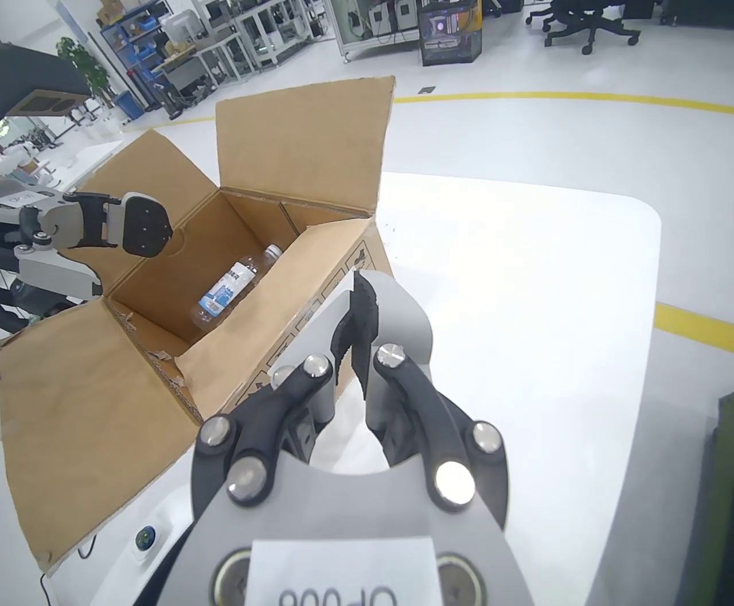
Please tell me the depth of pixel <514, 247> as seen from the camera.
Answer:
38.3 cm
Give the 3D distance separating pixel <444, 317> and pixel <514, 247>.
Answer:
14.8 cm
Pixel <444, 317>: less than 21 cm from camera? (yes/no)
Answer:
no
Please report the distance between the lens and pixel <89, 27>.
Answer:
358.3 cm
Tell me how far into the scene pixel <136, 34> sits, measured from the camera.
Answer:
386.4 cm
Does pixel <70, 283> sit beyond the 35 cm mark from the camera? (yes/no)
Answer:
no
